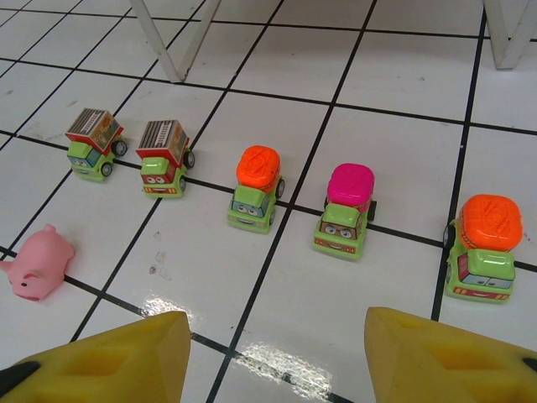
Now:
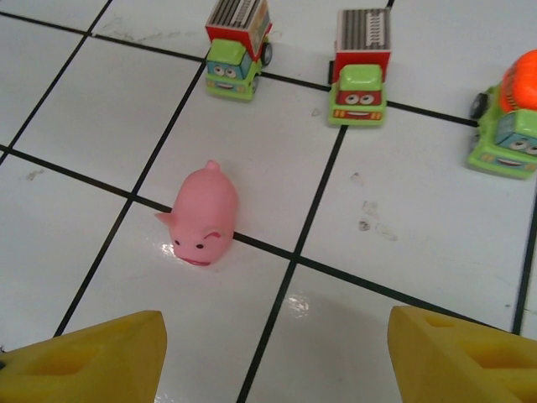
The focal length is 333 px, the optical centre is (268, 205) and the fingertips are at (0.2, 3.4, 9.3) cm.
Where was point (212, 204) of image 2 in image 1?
[39, 254]
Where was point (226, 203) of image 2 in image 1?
[51, 254]
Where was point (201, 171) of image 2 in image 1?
[40, 232]
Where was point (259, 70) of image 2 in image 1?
[111, 159]
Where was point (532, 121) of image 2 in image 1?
[243, 193]
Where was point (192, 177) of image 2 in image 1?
[33, 236]
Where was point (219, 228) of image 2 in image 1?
[36, 271]
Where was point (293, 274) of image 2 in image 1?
[96, 307]
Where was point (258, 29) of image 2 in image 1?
[102, 134]
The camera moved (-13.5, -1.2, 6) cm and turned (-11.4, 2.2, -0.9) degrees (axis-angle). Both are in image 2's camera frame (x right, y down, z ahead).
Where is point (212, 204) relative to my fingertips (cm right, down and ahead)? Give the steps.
Match in image 1: (39, 254)
Lens distortion: small
With the camera's turn undone = (39, 254) rotated by (11.4, -2.2, 0.9) degrees = (21, 184)
Parallax in x = 21 - 212 = -191 px
Pixels from centre = 21 - 268 = -247 px
Depth = (focal length × move right - pixels from centre × move ahead) / parallax = (333 × (-13.5) - (-247) × 6) / (-191) = (-4495.5 - (-1482)) / (-191) = -3013.5 / (-191) = 15.8 cm
Right of the camera = (x - centre x) × depth / focal length = (212 - 268) × 15.8 / 333 = -2.7 cm
Down from the camera = (y - centre y) × depth / focal length = (204 - 205) × 15.8 / 333 = 0.0 cm
From the fingertips = (right, down, depth) - fingertips = (-2.7, 0.0, 15.8) - (0.2, 3.4, 9.3) = (-2.9, -3.4, 6.5) cm
Would closing now pinch that exact spot? no
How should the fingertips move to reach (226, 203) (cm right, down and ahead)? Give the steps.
Match in image 1: (51, 254)
Lens distortion: small
With the camera's turn undone = (51, 254) rotated by (11.4, -2.2, 0.9) degrees = (34, 184)
Parallax in x = 34 - 226 = -192 px
Pixels from centre = 34 - 268 = -234 px
Depth = (focal length × move right - pixels from centre × move ahead) / parallax = (333 × (-13.5) - (-234) × 6) / (-192) = (-4495.5 - (-1404)) / (-192) = -3091.5 / (-192) = 16.1 cm
Right of the camera = (x - centre x) × depth / focal length = (226 - 268) × 16.1 / 333 = -2.0 cm
Down from the camera = (y - centre y) × depth / focal length = (203 - 205) × 16.1 / 333 = -0.1 cm
From the fingertips = (right, down, depth) - fingertips = (-2.0, -0.1, 16.1) - (0.2, 3.4, 9.3) = (-2.2, -3.5, 6.8) cm
Would closing now pinch that exact spot? no
